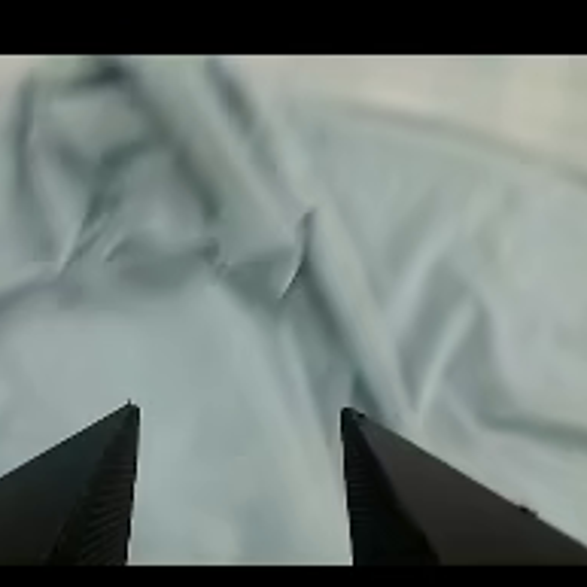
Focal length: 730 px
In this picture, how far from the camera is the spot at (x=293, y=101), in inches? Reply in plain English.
The camera sees the spot at (x=293, y=101) at a depth of 11.4in.
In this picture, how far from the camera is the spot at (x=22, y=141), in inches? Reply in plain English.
The camera sees the spot at (x=22, y=141) at a depth of 9.4in.
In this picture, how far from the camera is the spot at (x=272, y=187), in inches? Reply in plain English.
The camera sees the spot at (x=272, y=187) at a depth of 11.3in.
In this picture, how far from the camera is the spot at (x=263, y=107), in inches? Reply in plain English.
The camera sees the spot at (x=263, y=107) at a depth of 11.1in.
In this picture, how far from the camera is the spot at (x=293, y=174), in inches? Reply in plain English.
The camera sees the spot at (x=293, y=174) at a depth of 11.5in.
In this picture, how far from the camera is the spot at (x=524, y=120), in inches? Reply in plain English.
The camera sees the spot at (x=524, y=120) at a depth of 13.9in.
